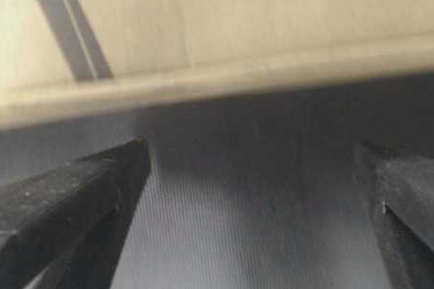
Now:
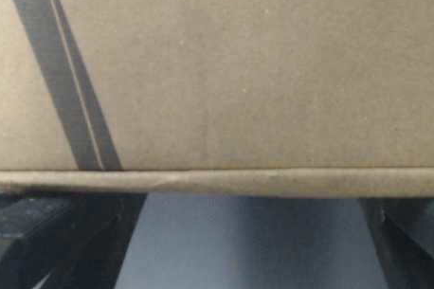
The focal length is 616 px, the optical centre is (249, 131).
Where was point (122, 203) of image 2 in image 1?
on the gripper
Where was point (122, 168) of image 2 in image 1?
moved
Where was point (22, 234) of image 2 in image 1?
on the gripper
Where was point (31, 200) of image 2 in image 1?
on the gripper
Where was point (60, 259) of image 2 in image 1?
on the gripper
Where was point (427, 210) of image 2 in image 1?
on the gripper
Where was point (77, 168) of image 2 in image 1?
moved
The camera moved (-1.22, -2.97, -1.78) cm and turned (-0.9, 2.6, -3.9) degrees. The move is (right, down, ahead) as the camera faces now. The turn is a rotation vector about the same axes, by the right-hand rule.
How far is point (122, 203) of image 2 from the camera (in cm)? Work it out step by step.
Same point in image 1: it moves with the camera, so can't triangulate
Depth: about 13.4 cm
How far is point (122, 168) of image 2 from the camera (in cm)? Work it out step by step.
Same point in image 1: it moved, so can't triangulate
Depth: about 10.1 cm
